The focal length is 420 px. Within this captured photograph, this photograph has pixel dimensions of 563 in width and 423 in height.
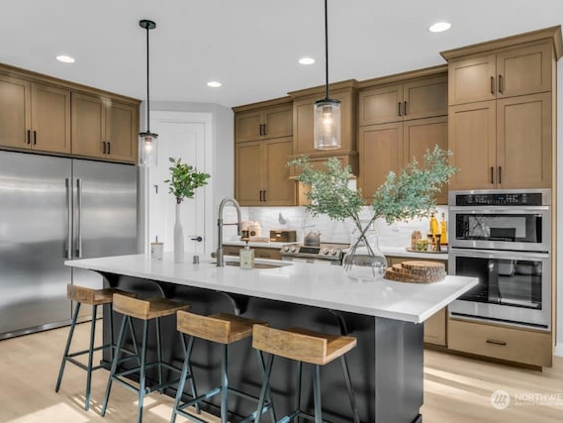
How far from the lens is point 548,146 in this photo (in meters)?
3.29

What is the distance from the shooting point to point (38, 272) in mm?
4160

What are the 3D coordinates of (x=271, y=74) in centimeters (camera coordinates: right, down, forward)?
(-10, -137, 425)

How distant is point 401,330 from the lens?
7.06 feet

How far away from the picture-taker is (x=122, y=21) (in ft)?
9.90

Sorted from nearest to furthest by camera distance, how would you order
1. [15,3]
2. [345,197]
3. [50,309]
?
1. [345,197]
2. [15,3]
3. [50,309]

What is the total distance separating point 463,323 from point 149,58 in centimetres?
356

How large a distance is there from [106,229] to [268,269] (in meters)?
2.82

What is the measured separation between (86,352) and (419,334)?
2207 mm

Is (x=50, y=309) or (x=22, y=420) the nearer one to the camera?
(x=22, y=420)

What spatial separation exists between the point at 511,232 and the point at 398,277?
5.42ft

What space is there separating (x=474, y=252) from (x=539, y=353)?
2.88ft

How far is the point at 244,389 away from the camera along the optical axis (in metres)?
2.47

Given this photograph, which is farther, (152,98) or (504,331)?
(152,98)

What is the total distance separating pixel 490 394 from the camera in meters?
2.94

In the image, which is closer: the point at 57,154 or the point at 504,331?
the point at 504,331

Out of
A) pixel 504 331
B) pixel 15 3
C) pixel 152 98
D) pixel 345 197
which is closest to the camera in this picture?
pixel 345 197

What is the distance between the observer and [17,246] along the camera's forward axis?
4.00 m

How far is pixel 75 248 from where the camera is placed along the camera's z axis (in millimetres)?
4420

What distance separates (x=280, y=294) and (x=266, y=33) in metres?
2.19

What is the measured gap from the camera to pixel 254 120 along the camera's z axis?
17.8 feet

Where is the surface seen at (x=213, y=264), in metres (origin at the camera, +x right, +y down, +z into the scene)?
(-0.48, 0.37, 2.94)

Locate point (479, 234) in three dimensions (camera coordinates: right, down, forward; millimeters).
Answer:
(1634, 188, 3544)
